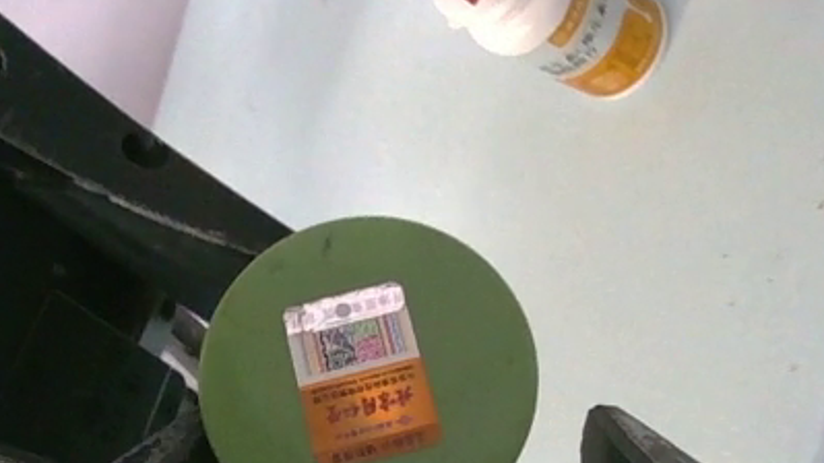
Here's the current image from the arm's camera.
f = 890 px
Before I do anything, I need to know how wide the orange label seen at (366, 408) is. Report lengths in mm. Leave out the unit.
12
So how far away from us is the orange label seen at (366, 408) in this picture? Report lengths in mm. Leave out the unit.
125
What's the span of the orange label seen at (366, 408) along its longest direction? Report lengths in mm. Leave out the unit.
18
